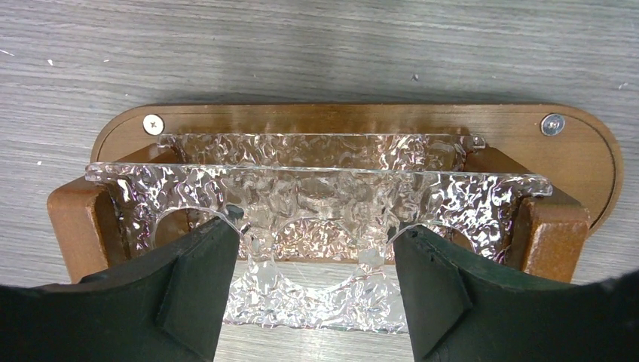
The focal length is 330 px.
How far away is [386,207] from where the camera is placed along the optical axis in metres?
0.12

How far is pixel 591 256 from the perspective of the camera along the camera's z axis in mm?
227

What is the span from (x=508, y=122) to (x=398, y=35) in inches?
3.01

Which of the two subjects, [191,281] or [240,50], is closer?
[191,281]

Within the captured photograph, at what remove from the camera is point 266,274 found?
0.14m

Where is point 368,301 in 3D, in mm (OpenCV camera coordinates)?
(21, 50, 137)

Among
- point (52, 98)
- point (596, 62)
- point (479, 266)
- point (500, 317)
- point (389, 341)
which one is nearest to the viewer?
point (500, 317)

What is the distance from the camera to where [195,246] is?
102 mm

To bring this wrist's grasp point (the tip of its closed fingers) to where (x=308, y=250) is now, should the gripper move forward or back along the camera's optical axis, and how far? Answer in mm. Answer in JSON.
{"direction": "back", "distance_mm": 20}

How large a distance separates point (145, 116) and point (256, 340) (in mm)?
201

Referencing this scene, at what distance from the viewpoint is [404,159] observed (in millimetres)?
161

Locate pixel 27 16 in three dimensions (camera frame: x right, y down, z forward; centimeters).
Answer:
(-17.4, -9.9, 19.3)

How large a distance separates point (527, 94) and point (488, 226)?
115mm

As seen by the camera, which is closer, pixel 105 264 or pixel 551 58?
pixel 105 264

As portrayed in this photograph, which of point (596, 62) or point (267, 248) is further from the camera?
point (596, 62)

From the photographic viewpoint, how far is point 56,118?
0.706 feet

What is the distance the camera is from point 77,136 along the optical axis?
21.9 centimetres

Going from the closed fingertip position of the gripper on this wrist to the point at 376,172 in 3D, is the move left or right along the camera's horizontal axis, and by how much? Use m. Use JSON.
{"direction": "right", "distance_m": 0.023}

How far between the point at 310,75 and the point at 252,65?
3.5cm

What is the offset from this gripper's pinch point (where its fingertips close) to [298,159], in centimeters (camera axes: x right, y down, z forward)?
(-0.8, -3.0, 1.4)

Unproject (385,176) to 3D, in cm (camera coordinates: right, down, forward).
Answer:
(2.4, -0.2, 11.6)

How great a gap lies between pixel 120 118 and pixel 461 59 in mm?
198

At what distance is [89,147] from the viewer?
0.22m

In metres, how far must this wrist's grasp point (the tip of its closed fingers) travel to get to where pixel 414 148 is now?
0.06

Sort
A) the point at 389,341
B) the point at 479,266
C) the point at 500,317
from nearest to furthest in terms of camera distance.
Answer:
the point at 500,317, the point at 479,266, the point at 389,341

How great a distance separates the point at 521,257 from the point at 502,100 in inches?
4.49

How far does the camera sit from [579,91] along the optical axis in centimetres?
18.8
